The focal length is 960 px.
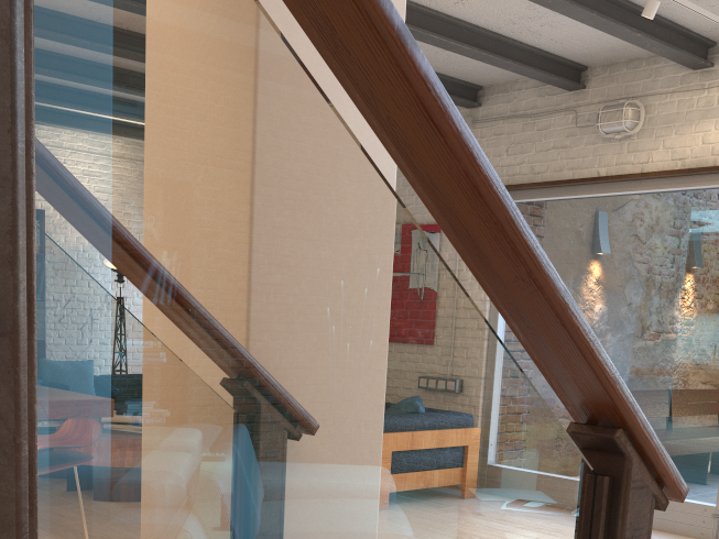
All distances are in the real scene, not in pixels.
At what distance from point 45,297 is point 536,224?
21.9ft

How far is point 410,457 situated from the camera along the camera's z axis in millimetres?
1129

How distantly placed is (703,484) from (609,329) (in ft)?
4.10

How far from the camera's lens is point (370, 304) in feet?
3.56

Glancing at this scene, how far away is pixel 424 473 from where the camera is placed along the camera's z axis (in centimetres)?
115

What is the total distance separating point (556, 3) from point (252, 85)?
4627 mm

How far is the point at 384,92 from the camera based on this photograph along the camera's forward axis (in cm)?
111

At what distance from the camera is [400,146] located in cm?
117

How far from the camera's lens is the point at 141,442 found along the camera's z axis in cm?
88

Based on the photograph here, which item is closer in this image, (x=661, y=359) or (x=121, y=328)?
(x=121, y=328)

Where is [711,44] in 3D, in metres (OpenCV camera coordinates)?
(2.11, -1.30, 6.35)

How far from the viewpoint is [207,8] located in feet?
3.10

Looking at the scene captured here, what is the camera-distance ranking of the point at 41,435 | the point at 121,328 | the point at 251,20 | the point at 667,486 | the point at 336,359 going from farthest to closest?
1. the point at 667,486
2. the point at 336,359
3. the point at 251,20
4. the point at 121,328
5. the point at 41,435

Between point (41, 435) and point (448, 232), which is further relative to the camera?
point (448, 232)

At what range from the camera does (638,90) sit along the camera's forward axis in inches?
265

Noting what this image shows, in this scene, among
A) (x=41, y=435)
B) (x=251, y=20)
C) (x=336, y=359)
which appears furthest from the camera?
(x=336, y=359)

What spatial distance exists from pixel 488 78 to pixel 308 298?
21.8ft

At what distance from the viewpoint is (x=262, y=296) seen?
3.22ft

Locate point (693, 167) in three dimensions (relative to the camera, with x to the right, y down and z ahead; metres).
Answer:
(2.07, -0.60, 6.38)

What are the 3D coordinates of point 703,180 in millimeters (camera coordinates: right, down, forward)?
(2133, -520, 6359)

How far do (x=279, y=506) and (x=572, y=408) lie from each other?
60cm

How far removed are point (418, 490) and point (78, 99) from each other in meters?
0.58

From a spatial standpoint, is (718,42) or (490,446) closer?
(490,446)
